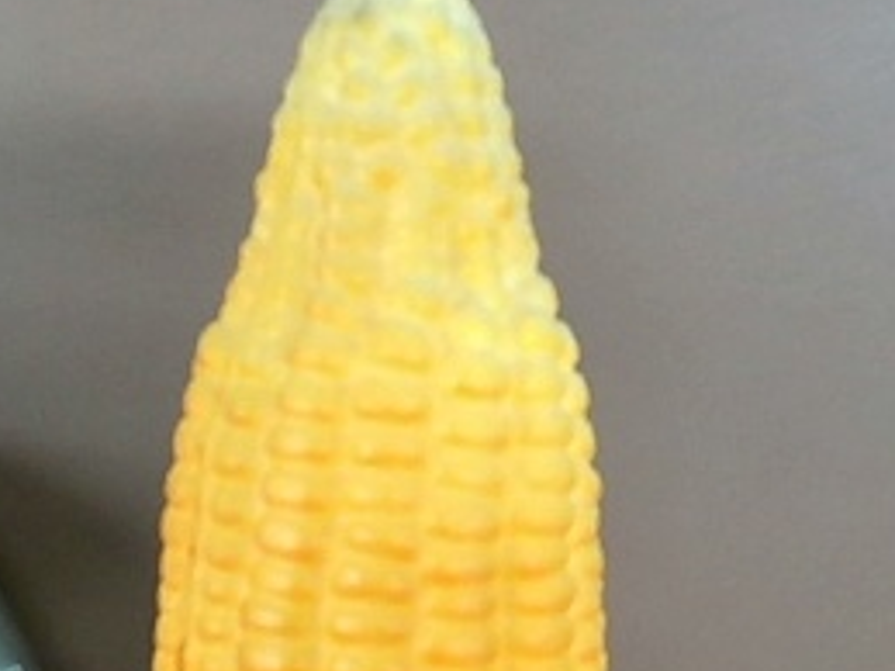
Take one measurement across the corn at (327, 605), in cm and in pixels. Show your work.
Real size ≈ 4.1 cm
Edges: (160, 605), (599, 605)
Size in pixels = 599 − 160 = 439 px
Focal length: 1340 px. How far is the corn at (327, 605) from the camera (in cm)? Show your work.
Depth = focal length × real size ÷ size in pixels = 1340 × 4.1 ÷ 439 = 12.5 cm
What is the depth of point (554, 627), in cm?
12.2
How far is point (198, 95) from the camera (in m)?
0.37
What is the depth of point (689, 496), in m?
0.39
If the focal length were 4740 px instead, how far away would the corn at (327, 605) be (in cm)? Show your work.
Depth = focal length × real size ÷ size in pixels = 4740 × 4.1 ÷ 439 = 44.3 cm
